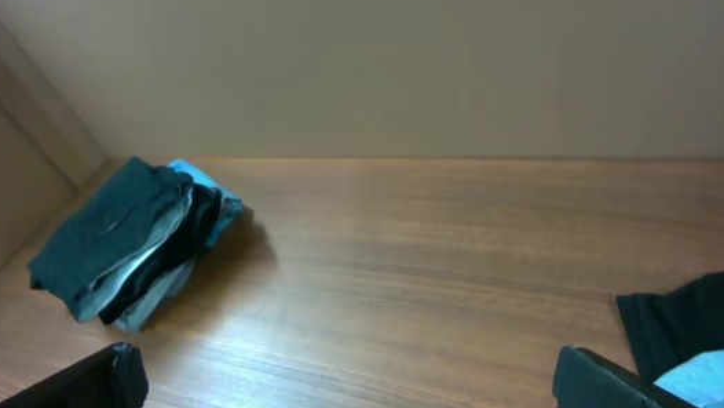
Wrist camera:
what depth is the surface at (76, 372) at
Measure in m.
0.074
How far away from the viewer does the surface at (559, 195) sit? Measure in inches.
24.3
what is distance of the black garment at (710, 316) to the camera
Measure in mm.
447
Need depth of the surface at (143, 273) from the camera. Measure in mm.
589
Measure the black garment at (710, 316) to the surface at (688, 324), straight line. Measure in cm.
2.3
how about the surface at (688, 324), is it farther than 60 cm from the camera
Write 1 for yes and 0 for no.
0
